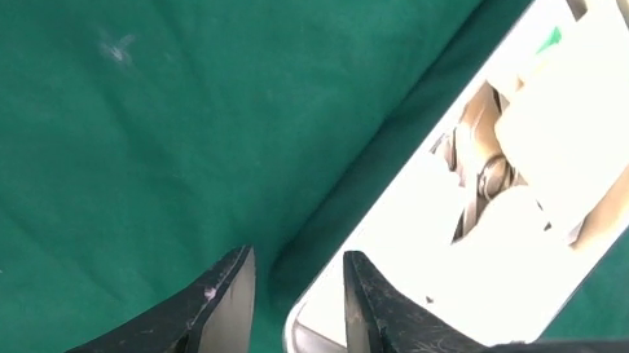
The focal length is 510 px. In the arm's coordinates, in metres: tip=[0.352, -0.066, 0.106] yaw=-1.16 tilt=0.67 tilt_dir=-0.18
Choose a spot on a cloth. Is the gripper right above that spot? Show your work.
Cloth: pixel (159, 78)
Where the gripper would land: (221, 175)
Error right in the picture: about -0.023 m
Error up in the picture: about 0.045 m
Picture right, in the arm's axes = (cos(yaw), sin(yaw)) = (cos(-1.16), sin(-1.16)) = (0.399, -0.917)
Picture up, in the arm's axes = (-sin(yaw), cos(yaw)) = (0.917, 0.399)
Move = error right * picture right + error up * picture up = -0.023 * (0.399, -0.917) + 0.045 * (0.917, 0.399) = (0.032, 0.039) m
New position = tip + move = (0.352, -0.066) + (0.032, 0.039) = (0.384, -0.027) m
Distance to move = sqrt(0.032^2 + 0.039^2) = 0.050 m
Lined up (within 0.02 m)? 0.050 >= 0.02, so no
